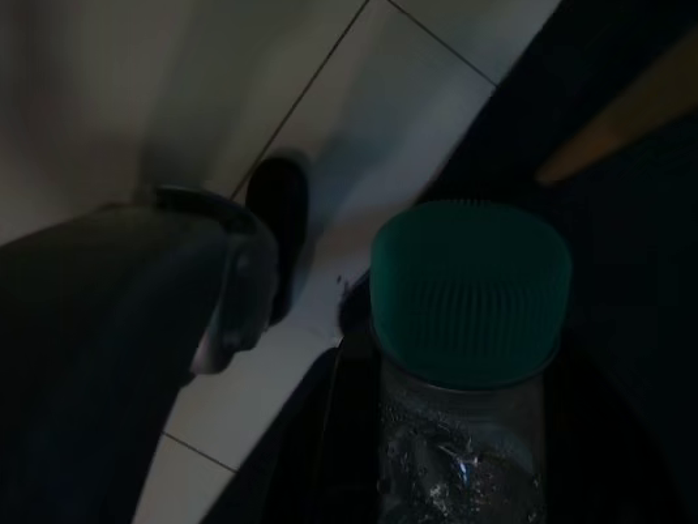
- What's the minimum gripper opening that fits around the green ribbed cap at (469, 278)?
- roughly 30 millimetres
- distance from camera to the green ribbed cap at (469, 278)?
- roughly 77 millimetres
